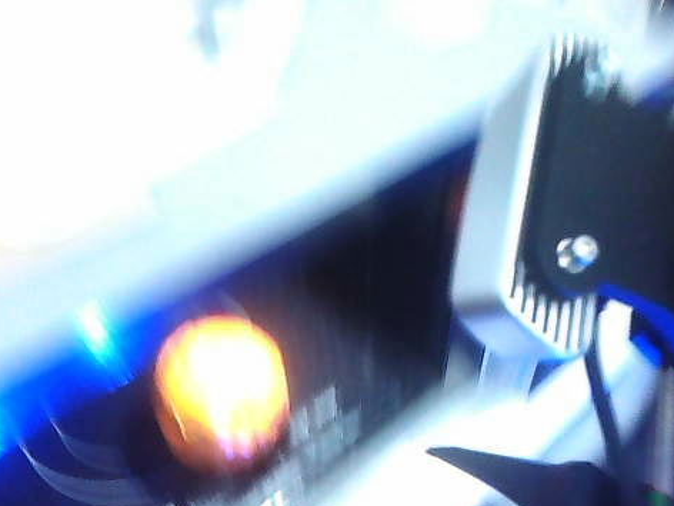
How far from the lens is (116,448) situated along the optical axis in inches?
16.46

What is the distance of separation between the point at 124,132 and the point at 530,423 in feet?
1.115

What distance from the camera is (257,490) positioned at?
39.4 centimetres

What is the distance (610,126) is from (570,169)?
18 millimetres

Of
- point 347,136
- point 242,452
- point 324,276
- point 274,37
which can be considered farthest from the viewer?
point 324,276

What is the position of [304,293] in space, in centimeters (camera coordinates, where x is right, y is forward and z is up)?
(-2.5, 50.4, -3.2)

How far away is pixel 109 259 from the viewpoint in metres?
0.220

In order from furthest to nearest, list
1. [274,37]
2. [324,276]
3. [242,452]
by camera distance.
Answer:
1. [324,276]
2. [242,452]
3. [274,37]

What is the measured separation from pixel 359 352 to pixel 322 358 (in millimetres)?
27

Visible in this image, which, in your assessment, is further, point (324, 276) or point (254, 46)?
point (324, 276)

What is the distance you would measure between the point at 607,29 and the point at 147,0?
251mm

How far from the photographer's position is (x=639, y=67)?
0.318 metres

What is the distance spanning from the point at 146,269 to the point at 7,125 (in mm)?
108

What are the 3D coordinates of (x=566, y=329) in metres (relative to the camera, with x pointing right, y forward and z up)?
(0.046, 0.128, -0.015)

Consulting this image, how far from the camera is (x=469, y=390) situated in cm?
47.4

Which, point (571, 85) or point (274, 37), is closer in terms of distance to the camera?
point (571, 85)

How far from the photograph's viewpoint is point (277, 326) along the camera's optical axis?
484 millimetres

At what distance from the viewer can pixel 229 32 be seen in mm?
329

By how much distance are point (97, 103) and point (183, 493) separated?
0.771 feet

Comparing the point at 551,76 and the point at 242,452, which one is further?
the point at 242,452

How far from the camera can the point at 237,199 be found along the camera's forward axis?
244 millimetres

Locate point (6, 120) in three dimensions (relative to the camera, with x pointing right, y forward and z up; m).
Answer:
(-0.135, 0.276, 0.054)

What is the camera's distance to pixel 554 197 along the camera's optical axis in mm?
125
